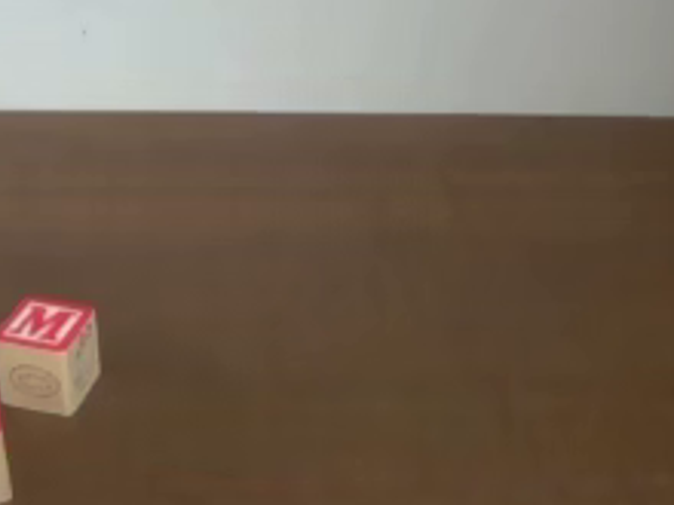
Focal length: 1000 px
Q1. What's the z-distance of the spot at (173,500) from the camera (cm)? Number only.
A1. 33.7

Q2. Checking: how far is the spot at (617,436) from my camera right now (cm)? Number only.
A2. 38.1

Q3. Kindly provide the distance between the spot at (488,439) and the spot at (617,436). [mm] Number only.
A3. 48

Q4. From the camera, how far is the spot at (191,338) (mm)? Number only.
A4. 417

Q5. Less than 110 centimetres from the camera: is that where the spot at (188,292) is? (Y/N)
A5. Y.

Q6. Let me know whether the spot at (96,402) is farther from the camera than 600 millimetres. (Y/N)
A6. N.

